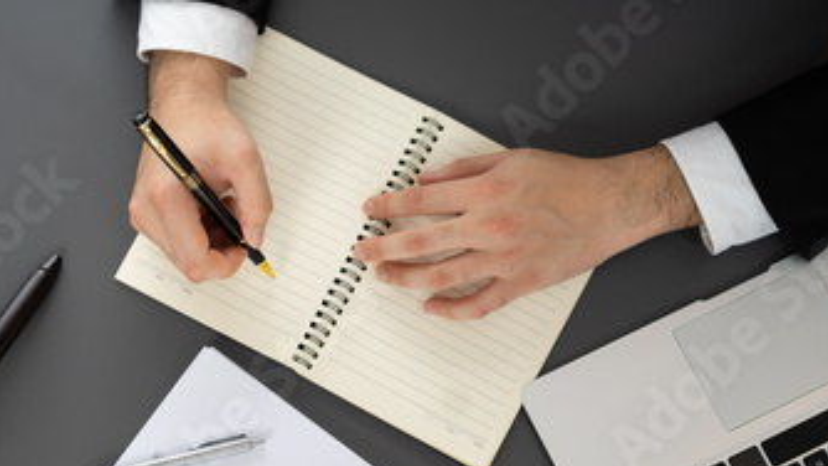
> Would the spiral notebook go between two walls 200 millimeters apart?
no
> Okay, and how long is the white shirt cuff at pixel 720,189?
roughly 81 millimeters
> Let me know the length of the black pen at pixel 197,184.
roughly 123 millimeters
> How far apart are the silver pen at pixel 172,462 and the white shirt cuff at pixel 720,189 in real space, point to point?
roughly 394 millimeters
